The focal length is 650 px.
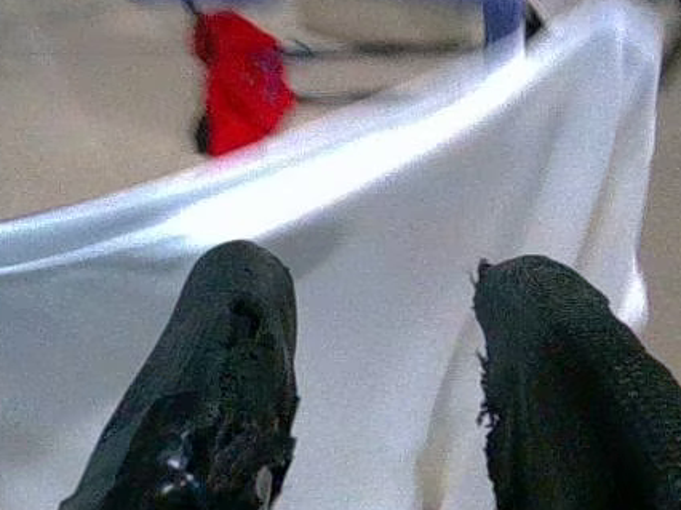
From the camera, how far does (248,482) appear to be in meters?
0.068

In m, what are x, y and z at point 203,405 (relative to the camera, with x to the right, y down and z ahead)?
(-0.013, 0.014, 0.062)

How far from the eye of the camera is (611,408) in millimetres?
64

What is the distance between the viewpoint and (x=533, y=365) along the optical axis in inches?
3.11

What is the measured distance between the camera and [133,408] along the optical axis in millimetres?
64

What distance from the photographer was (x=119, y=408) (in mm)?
68

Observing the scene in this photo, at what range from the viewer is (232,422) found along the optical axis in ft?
0.213

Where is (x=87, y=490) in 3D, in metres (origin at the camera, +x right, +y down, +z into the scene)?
(-0.023, 0.021, 0.060)

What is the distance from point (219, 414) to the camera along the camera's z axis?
63 mm

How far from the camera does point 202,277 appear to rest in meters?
0.083

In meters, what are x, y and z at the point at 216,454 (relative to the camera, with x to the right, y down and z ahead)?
(-0.012, 0.019, 0.062)

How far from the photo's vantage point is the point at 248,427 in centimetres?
6.7
